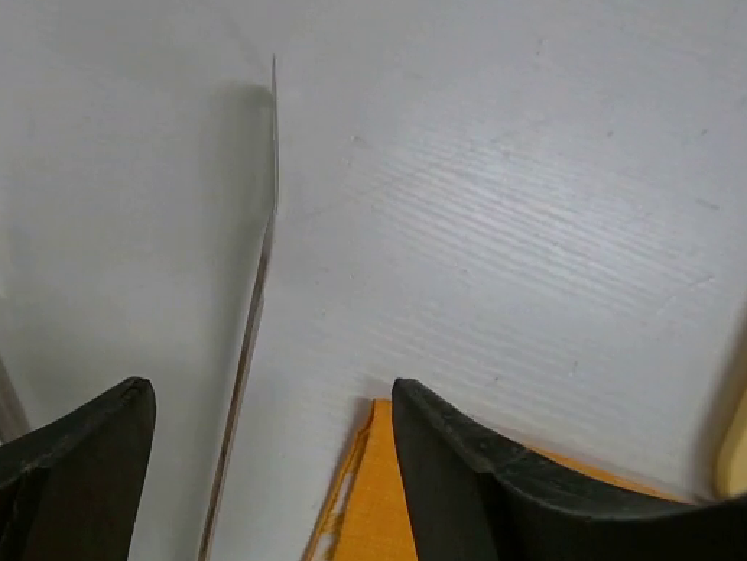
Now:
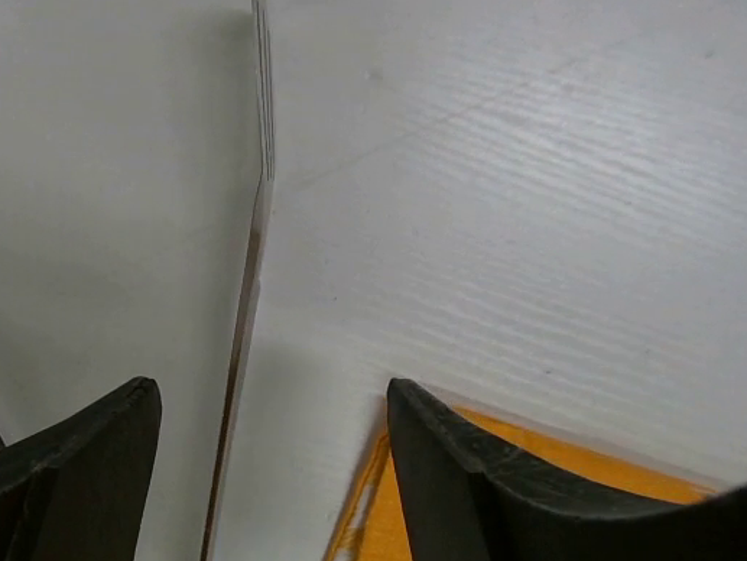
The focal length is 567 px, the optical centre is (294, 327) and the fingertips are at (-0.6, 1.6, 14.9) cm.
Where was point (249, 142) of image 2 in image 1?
[258, 186]
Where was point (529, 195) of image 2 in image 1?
[478, 235]
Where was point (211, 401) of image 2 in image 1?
[218, 395]
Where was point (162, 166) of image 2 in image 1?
[188, 202]
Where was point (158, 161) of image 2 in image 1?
[185, 198]
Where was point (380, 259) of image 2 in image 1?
[361, 282]
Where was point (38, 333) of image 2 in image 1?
[69, 333]
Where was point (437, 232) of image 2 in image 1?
[406, 261]
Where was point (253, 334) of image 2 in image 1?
[257, 339]
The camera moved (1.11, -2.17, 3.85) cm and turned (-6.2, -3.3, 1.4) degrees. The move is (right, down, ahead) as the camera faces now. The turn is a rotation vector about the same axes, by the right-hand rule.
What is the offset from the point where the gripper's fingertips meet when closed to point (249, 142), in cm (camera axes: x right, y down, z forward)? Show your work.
Match in image 1: (258, 186)
Lens distortion: small
Corrected for the turn = (258, 186) rotated by (6.2, 3.3, -1.4) degrees = (286, 120)
Disparity in x = 286 − 249 = 37 px
Pixels from centre = 286 − 294 = -8 px
Depth = (focal length × move right − pixels from centre × move ahead) / disparity = (567 × 1.11 − (-8) × 3.85) / 37 = (629.37 − (-30.8)) / 37 = 660.17 / 37 = 17.8 cm
Right of the camera = (x − centre x) × depth / focal length = (249 − 294) × 17.8 / 567 = -1.4 cm
Down from the camera = (y − centre y) × depth / focal length = (142 − 327) × 17.8 / 567 = -5.8 cm
From the fingertips = (right, down, depth) − fingertips = (-1.4, -5.8, 17.8) − (-0.6, 1.6, 14.9) = (-0.8, -7.4, 2.9) cm
Would the fingertips close on that exact spot? no
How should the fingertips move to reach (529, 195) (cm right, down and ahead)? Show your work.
Match in image 1: (478, 235)
Lens distortion: small
Corrected for the turn = (478, 235) rotated by (6.2, 3.3, -1.4) degrees = (517, 163)
Disparity in y = 163 − 195 = -32 px
Pixels from centre = 163 − 327 = -164 px
Depth = (focal length × move down − pixels from centre × move ahead) / disparity = (567 × (-2.17) − (-164) × 3.85) / (-32) = (-1230.39 − (-631.4)) / (-32) = -598.99 / (-32) = 18.7 cm
Right of the camera = (x − centre x) × depth / focal length = (529 − 294) × 18.7 / 567 = 7.8 cm
Down from the camera = (y − centre y) × depth / focal length = (195 − 327) × 18.7 / 567 = -4.4 cm
From the fingertips = (right, down, depth) − fingertips = (7.8, -4.4, 18.7) − (-0.6, 1.6, 14.9) = (8.4, -6.0, 3.8) cm
Would the fingertips close on that exact spot? no
